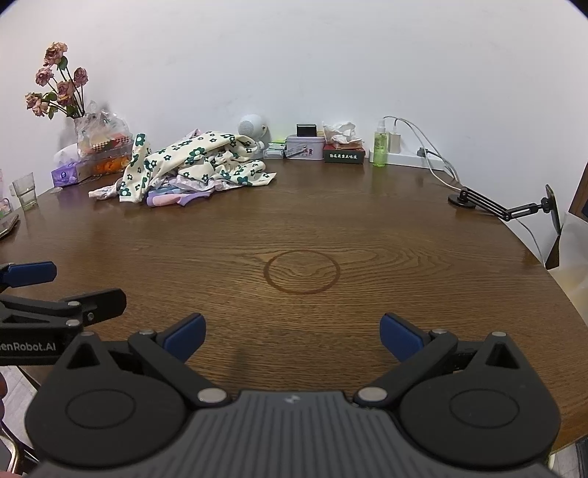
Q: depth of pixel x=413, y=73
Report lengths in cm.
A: 59.9
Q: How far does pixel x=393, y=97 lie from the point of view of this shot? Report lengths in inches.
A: 25.6
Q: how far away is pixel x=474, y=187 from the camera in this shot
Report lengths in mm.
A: 725
